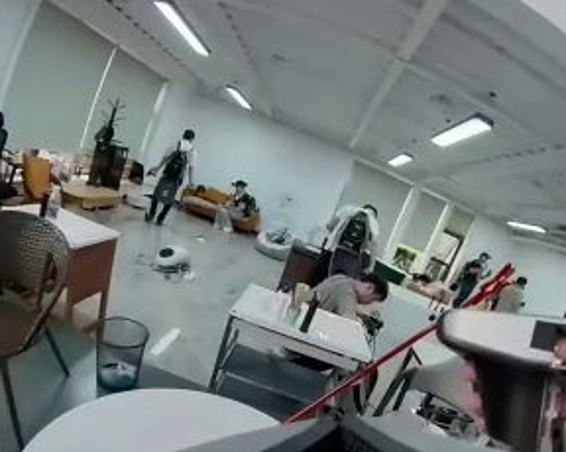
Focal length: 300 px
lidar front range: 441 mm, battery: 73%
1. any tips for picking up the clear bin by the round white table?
Grip it gently by the rim and keep it upright so whatever is in the bottom doesn't spill.
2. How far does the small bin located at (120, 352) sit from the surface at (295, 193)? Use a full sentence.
Measured in 3D, the distance from the surface at (295, 193) to the small bin located at (120, 352) is 4.34 m.
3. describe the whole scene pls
It's a big, bright room with strip lights on the ceiling and pale blinds over the windows, seen at a tilt. Several people are spread around, some standing with backpacks, one sitting on an orange couch and one leaning forward behind a white table. Chairs, tables and a clear bin are up close, and a round white object sits on the grey floor further back.
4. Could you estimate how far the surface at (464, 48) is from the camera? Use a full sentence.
In this image, the depth of the surface at (464, 48) is roughly 1.88 m.
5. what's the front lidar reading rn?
The front lidar reads 441 mm.
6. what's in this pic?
A tilted view of a large white room with several people, some tables and chairs, and a long red bar crossing the foreground.
